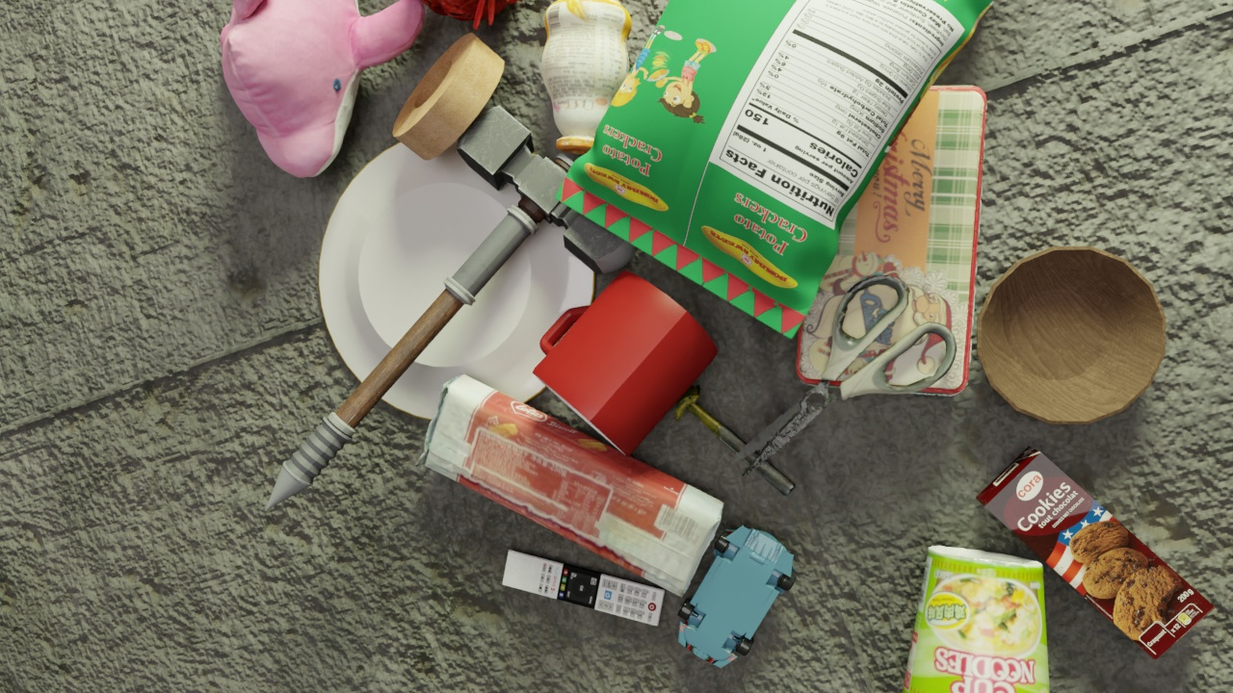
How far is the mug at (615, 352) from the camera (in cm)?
62.3
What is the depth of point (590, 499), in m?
0.633
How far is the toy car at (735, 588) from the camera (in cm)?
64.1
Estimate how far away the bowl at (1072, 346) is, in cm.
58.6
